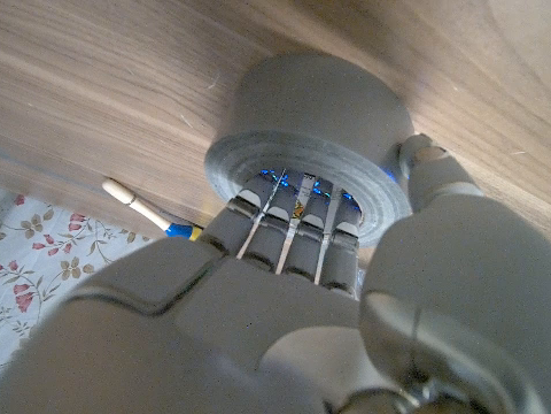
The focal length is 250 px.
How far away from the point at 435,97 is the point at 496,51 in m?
0.029

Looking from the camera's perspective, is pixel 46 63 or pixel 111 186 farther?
pixel 111 186

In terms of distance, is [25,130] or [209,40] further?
[25,130]

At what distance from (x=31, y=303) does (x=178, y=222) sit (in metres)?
0.439

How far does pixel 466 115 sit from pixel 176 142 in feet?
0.742

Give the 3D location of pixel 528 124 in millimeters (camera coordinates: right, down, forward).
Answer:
(133, -40, 119)

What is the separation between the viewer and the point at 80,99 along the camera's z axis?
0.237m

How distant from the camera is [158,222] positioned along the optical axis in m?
0.423

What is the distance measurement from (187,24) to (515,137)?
0.611ft

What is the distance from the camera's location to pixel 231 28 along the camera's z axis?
0.136 meters

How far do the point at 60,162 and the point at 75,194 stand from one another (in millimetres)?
164

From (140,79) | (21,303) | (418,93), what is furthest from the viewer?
(21,303)

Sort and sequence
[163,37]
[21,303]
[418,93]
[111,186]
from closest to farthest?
1. [418,93]
2. [163,37]
3. [111,186]
4. [21,303]

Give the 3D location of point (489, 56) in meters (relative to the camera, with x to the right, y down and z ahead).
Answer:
(0.093, -0.060, 0.102)

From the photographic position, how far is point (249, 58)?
0.146 metres

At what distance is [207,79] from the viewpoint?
6.72 inches

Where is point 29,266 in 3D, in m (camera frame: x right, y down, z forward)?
(-0.547, 0.125, 0.649)

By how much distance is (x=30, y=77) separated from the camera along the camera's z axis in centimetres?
23.4

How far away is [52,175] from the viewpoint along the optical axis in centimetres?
45.9

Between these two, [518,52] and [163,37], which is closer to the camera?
[518,52]

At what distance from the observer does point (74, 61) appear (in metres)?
0.199

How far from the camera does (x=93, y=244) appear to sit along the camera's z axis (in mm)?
686

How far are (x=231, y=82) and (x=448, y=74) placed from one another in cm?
12.1
